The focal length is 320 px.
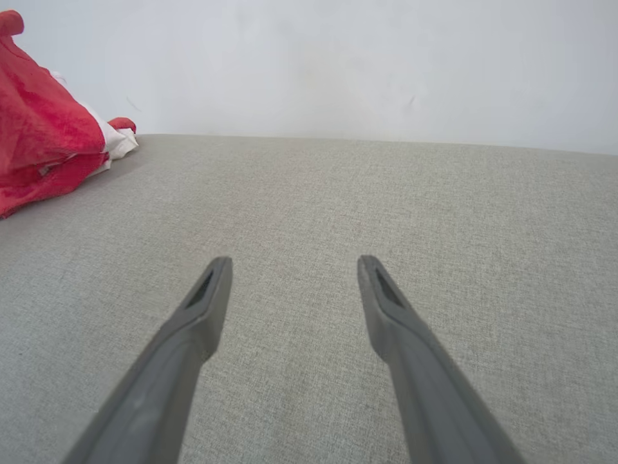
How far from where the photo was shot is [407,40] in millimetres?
430

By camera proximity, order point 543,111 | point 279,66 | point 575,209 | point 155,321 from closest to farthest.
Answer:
point 155,321 < point 575,209 < point 543,111 < point 279,66

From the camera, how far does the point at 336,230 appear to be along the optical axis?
26.1 centimetres

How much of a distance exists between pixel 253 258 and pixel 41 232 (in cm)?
25.9

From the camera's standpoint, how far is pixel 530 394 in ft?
0.520

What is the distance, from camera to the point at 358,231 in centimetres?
25.6

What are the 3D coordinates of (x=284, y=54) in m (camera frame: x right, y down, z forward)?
(-0.038, -0.280, 0.493)

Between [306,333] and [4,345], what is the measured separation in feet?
0.787

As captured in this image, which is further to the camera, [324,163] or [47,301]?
[324,163]

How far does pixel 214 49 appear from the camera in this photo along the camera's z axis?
52.7 centimetres

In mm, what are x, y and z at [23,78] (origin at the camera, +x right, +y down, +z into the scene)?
(-299, -161, 311)

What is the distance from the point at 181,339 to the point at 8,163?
0.408m

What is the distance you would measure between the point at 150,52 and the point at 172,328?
663mm

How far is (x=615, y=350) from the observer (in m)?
0.167

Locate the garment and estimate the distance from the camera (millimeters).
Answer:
[1, 122], 303 millimeters

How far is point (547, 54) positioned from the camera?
1.274ft

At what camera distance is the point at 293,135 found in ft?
1.898
